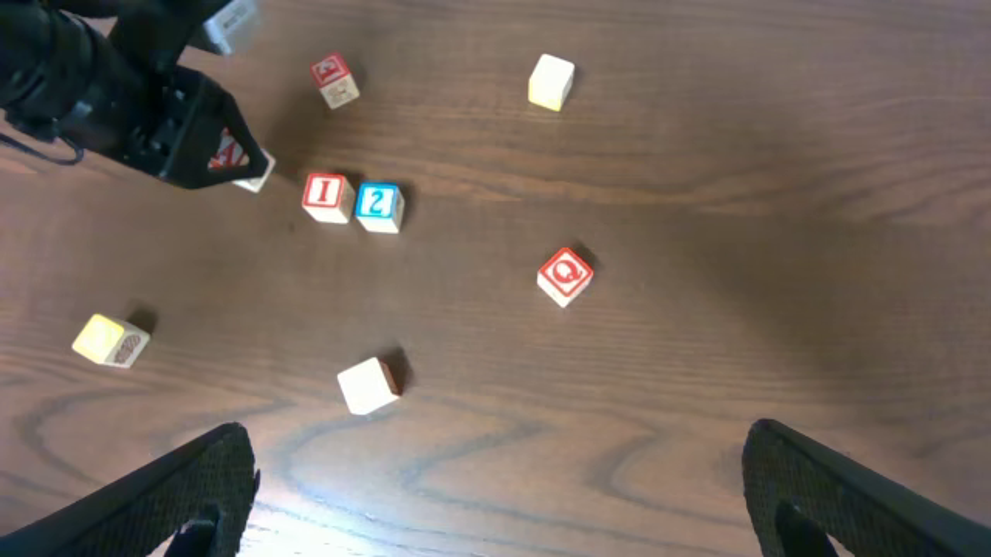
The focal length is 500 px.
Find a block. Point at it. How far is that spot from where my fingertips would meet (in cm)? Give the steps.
Where the fingertips would meet: pixel (489, 460), depth ≈ 9.5 cm
Block: pixel (565, 273), depth ≈ 37.3 cm
Forward = object depth - fingertip depth = 37.3 - 9.5 = 27.8 cm
Right of the fingertips ≈ 5.6 cm
Down from the fingertips ≈ -3.7 cm
Distance = √(forward² + right² + down²) = √(27.8² + 5.6² + (-3.7)²) = 28.6 cm
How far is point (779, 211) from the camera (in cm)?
40.9
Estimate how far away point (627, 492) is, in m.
0.355
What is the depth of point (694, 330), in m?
0.385
